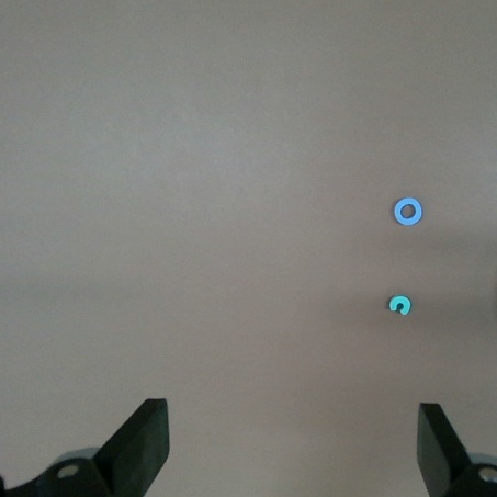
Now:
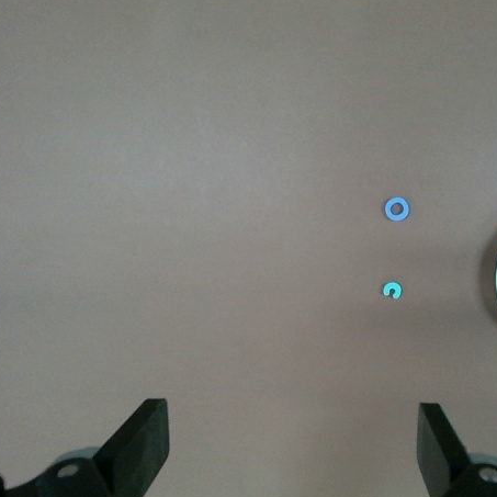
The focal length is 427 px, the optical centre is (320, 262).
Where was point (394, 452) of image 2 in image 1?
[396, 485]
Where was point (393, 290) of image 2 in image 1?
[401, 304]
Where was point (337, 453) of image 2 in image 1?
[332, 485]
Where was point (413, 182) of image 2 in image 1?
[427, 180]
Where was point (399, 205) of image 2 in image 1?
[411, 207]
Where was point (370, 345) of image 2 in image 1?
[372, 365]
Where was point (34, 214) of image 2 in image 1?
out of view
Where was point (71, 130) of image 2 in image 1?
[27, 110]
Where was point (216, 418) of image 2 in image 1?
[196, 443]
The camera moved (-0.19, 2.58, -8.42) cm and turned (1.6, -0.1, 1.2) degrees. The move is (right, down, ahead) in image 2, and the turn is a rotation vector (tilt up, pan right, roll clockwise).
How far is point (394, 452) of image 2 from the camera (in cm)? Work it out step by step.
Same point in image 1: (396, 485)
Lens distortion: small
Corrected for the turn = (396, 485) rotated by (-1.6, 0.1, -1.2) degrees = (403, 499)
Disparity in y = 499 - 452 = 47 px
Pixels from centre = 499 - 262 = 237 px
Depth = (focal length × move down - pixels from centre × move ahead) / disparity = (427 × 2.58 - 237 × (-8.42)) / 47 = (1101.66 - (-1995.54)) / 47 = 3097.2 / 47 = 65.9 cm
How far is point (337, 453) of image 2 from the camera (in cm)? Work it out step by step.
Same point in image 1: (332, 485)
Lens distortion: small
Corrected for the turn = (332, 485) rotated by (-1.6, 0.1, -1.2) degrees = (338, 500)
Disparity in y = 500 - 453 = 47 px
Pixels from centre = 500 - 262 = 238 px
Depth = (focal length × move down - pixels from centre × move ahead) / disparity = (427 × 2.58 - 238 × (-8.42)) / 47 = (1101.66 - (-2003.96)) / 47 = 3105.62 / 47 = 66.1 cm
